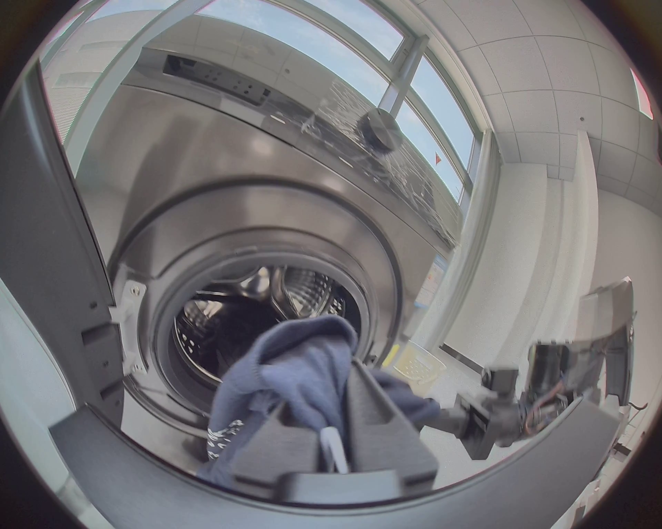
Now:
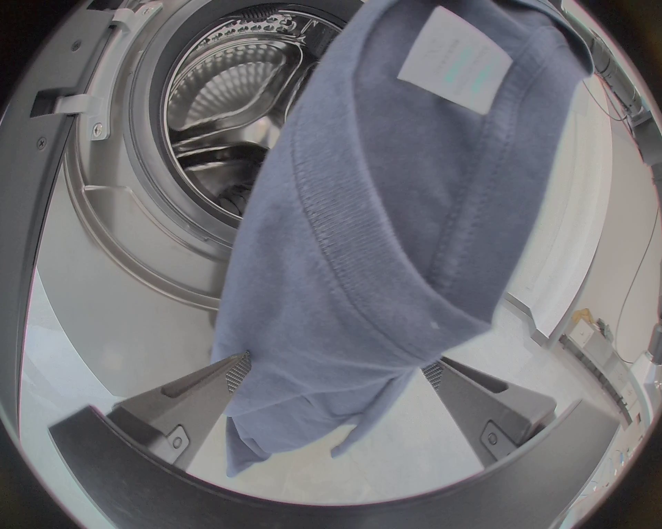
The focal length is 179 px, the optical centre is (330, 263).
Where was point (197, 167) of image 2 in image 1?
[199, 302]
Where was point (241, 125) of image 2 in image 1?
[235, 278]
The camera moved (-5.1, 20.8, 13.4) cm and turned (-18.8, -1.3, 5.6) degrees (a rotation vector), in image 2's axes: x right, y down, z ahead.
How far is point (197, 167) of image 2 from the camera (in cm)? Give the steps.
Same point in image 1: (199, 302)
Lens distortion: too large to triangulate
Estimated depth ≈ 30.6 cm
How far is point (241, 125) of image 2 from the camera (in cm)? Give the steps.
Same point in image 1: (235, 278)
Lens distortion: too large to triangulate
Estimated depth ≈ 29.0 cm
